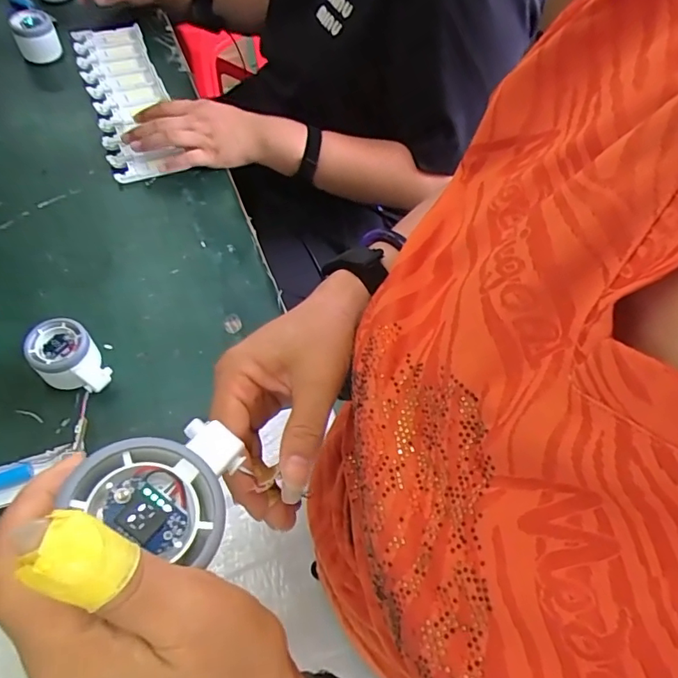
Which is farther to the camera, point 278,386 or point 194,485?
point 278,386

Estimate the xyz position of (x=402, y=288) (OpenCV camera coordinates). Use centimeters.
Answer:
(3.1, -2.4, 25.0)

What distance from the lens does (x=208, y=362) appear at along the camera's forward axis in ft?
1.852

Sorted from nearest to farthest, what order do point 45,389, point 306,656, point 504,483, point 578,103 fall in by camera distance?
point 504,483
point 578,103
point 306,656
point 45,389

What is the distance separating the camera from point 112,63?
774 mm

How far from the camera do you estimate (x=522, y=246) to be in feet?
0.656

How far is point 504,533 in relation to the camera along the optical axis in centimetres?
18.4

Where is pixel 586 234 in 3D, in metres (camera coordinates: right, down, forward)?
(0.087, -0.037, 0.180)

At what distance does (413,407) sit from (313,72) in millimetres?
730

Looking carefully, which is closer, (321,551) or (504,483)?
(504,483)

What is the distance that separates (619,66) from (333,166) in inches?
20.97

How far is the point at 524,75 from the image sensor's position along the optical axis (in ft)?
0.753

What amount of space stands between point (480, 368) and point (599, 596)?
0.282ft

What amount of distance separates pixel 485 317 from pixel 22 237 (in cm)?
62.1

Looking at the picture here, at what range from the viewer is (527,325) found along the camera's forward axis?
195mm

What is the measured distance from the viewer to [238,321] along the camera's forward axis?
591 mm

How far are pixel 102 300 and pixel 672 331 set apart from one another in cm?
57.4

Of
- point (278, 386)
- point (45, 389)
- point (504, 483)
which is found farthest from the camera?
point (45, 389)

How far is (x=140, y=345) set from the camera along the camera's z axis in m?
0.566

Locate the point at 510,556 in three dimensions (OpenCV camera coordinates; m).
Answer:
(0.060, 0.076, 0.180)

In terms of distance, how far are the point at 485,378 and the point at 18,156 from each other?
2.400 feet

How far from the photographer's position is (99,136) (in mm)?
708

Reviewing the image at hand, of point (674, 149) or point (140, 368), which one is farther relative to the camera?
point (140, 368)
